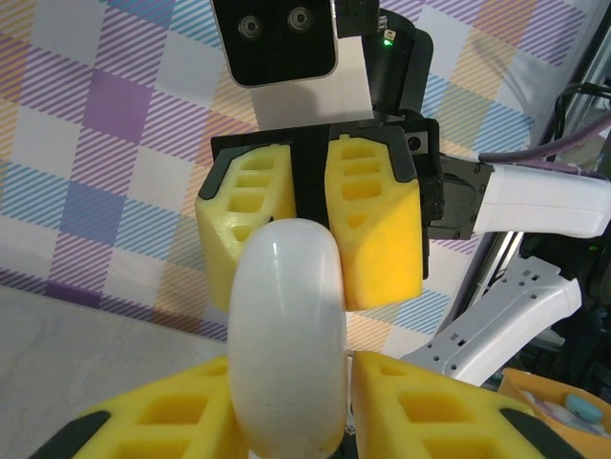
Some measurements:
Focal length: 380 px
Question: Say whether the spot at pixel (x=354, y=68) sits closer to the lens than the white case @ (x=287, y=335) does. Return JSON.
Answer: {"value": false}

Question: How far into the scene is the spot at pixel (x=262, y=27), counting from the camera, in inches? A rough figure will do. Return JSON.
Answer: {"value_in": 5}

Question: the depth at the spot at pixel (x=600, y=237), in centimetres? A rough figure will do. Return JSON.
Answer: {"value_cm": 36}

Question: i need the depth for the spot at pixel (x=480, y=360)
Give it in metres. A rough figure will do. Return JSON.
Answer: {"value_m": 0.36}

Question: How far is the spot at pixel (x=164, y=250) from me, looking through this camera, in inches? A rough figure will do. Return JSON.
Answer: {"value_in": 25}

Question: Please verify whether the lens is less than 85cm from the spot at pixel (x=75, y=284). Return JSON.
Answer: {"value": true}

